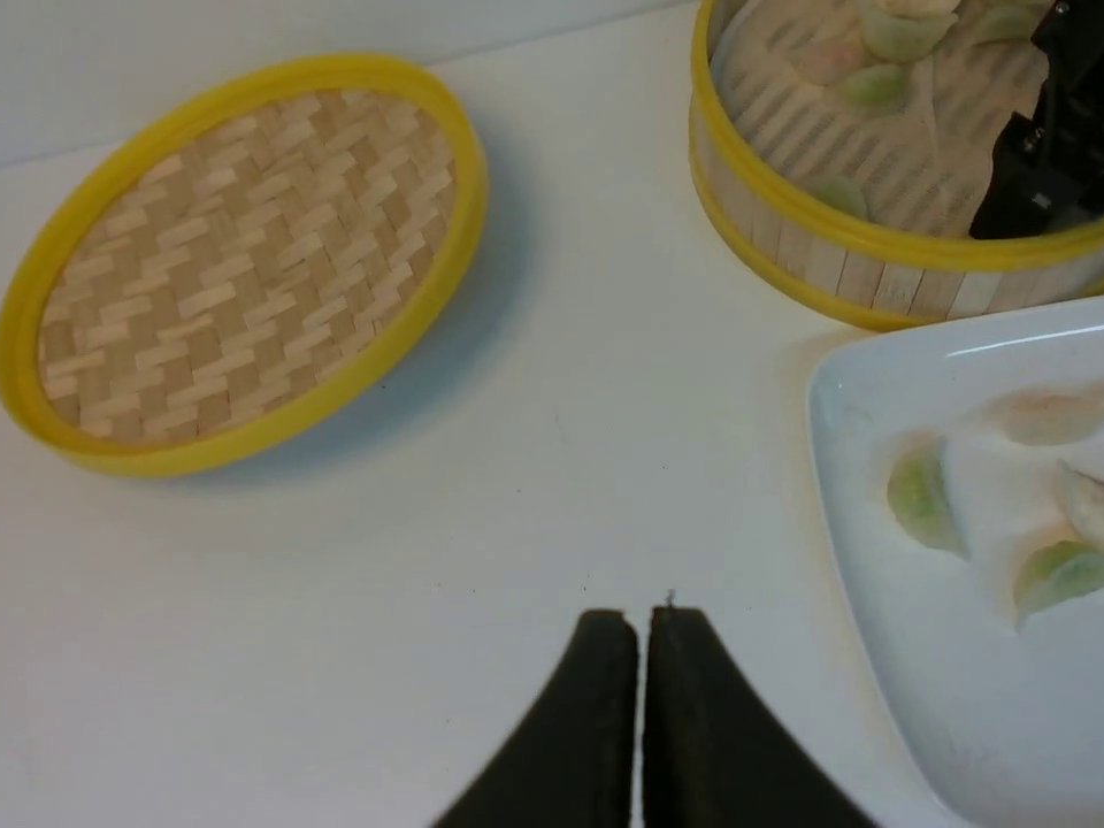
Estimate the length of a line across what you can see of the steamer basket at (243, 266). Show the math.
True span ≈ 24.9 cm
Opposite edges: (13, 418), (469, 121)
Apparent span = sqrt((469 - 13)^2 + (418 - 121)^2) = 544 px
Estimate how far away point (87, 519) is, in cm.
48.7
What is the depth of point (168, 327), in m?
0.515
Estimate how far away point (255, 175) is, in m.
0.558
